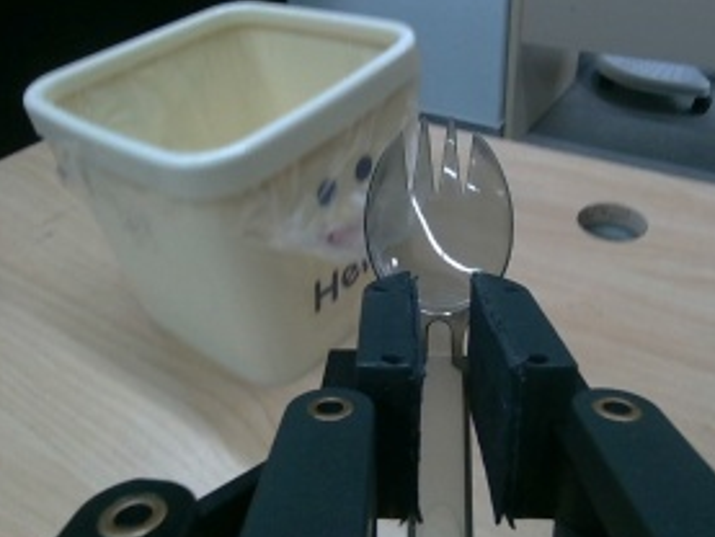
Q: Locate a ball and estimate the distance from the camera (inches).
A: not in the image
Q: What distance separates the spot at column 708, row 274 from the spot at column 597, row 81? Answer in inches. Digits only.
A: 73.0
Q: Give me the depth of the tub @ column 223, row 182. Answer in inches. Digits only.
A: 8.9
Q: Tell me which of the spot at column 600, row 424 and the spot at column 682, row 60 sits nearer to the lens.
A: spot at column 600, row 424
